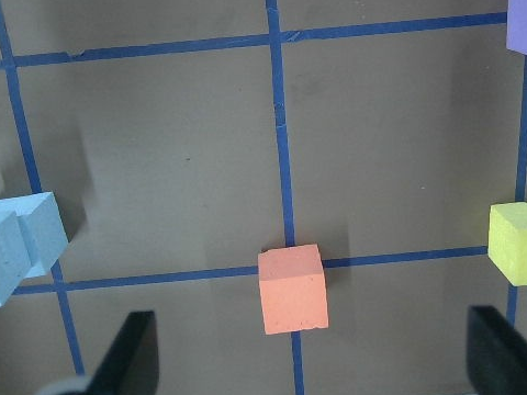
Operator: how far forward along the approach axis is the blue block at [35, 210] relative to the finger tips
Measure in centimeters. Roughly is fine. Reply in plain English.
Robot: The axial distance from the jaws to the blue block at [35, 210] is 30 centimeters.
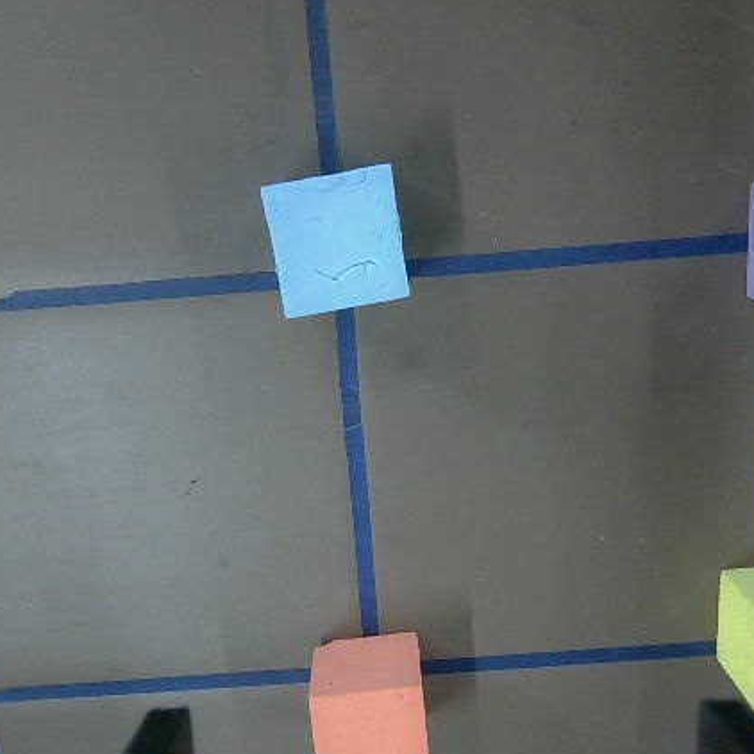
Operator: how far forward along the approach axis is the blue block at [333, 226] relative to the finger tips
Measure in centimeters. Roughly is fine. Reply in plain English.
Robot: The axial distance from the jaws to the blue block at [333, 226] is 23 centimeters.
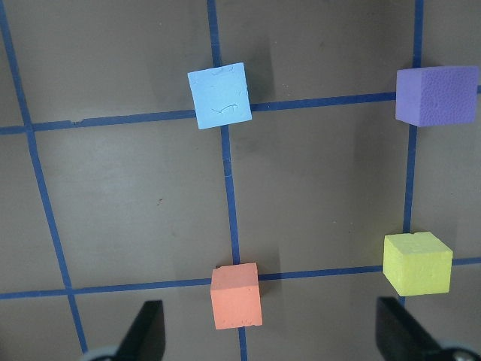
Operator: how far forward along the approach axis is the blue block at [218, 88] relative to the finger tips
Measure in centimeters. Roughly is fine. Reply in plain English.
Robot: The axial distance from the jaws to the blue block at [218, 88] is 22 centimeters.
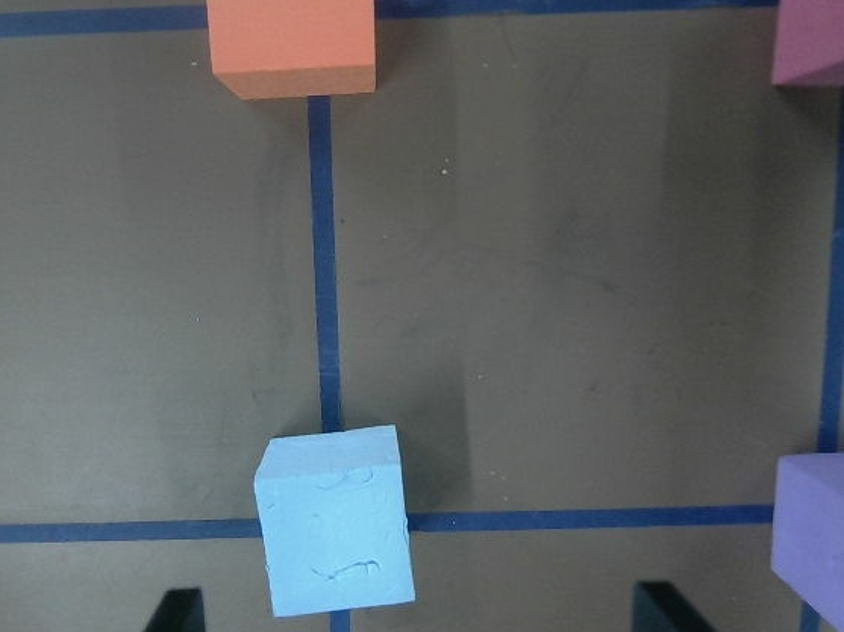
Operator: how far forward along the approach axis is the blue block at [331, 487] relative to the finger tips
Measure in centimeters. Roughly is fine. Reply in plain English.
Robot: The axial distance from the jaws to the blue block at [331, 487] is 12 centimeters.
